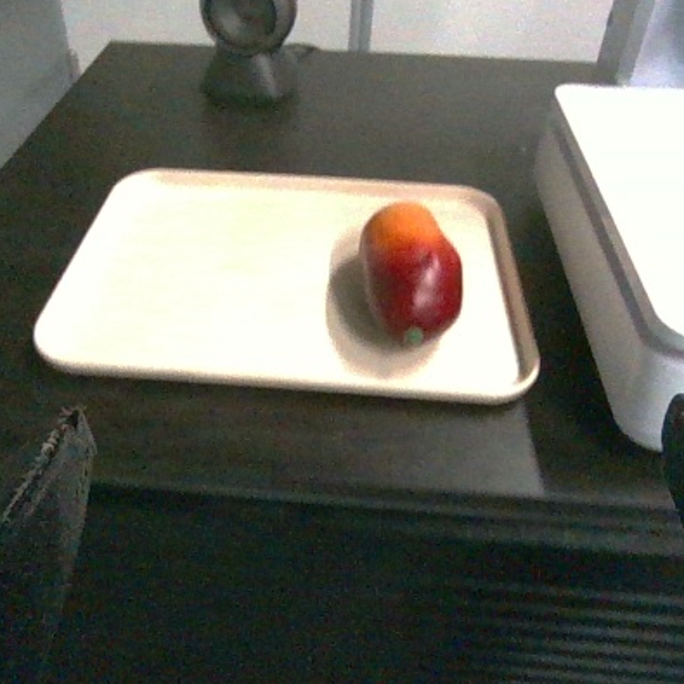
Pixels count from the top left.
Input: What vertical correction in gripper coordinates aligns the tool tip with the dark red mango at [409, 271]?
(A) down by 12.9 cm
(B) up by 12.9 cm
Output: A
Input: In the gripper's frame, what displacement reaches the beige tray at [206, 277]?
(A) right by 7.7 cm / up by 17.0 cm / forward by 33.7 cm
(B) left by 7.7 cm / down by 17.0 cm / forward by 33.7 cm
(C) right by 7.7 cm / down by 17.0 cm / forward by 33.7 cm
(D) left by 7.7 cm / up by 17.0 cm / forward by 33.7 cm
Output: B
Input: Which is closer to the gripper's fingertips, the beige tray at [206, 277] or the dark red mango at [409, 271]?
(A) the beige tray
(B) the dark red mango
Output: B
